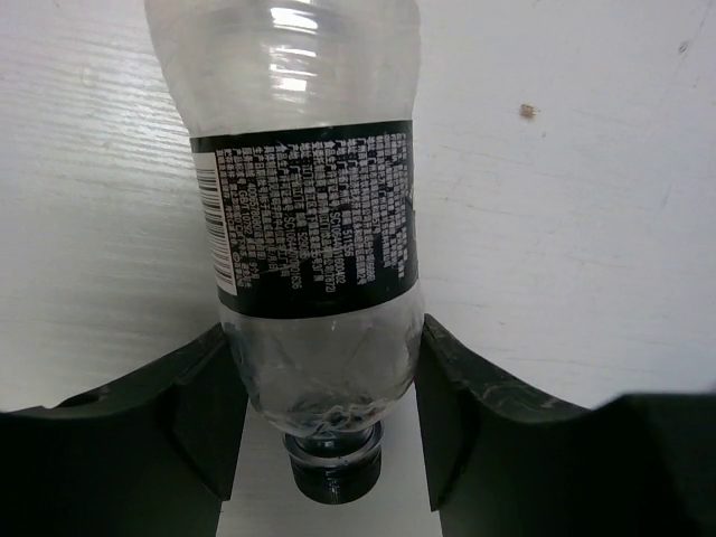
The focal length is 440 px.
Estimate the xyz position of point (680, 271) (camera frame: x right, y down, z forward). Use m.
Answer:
(0.144, -0.001, 0.189)

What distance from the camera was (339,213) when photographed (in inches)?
3.92

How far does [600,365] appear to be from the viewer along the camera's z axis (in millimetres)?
188

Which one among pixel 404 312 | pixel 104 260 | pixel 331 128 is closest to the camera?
pixel 331 128

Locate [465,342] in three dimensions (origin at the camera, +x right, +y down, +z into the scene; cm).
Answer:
(4.6, 2.8, 17.2)

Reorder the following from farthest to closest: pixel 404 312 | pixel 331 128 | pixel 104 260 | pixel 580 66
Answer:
pixel 580 66 → pixel 104 260 → pixel 404 312 → pixel 331 128

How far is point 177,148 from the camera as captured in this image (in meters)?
0.137

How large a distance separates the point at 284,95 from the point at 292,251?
3.4 centimetres

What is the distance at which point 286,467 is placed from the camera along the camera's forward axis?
16.4 cm

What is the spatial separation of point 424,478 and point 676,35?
0.201m

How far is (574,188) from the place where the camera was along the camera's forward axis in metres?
0.170

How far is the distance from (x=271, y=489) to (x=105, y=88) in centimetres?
14.7

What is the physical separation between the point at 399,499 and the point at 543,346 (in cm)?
8.6

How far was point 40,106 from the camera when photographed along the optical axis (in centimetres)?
12.7

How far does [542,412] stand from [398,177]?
63 mm

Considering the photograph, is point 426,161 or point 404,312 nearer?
point 404,312

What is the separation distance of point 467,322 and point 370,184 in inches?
3.52

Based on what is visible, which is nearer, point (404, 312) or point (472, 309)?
point (404, 312)

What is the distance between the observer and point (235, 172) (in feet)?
0.316

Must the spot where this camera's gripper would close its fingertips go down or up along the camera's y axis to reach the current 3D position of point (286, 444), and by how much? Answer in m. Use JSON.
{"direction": "down", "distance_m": 0.035}

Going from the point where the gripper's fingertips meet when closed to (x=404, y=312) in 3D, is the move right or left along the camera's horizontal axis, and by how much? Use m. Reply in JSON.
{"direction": "right", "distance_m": 0.020}

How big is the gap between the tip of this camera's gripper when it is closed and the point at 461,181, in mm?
69

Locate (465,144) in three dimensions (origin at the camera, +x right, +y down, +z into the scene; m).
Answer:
(0.042, -0.046, 0.158)

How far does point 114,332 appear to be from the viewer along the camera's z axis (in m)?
0.143

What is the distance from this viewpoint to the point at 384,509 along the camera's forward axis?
6.97 inches

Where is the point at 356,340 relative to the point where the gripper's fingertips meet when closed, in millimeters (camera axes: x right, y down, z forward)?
(7, 0, -39)

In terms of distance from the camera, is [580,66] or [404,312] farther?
[580,66]
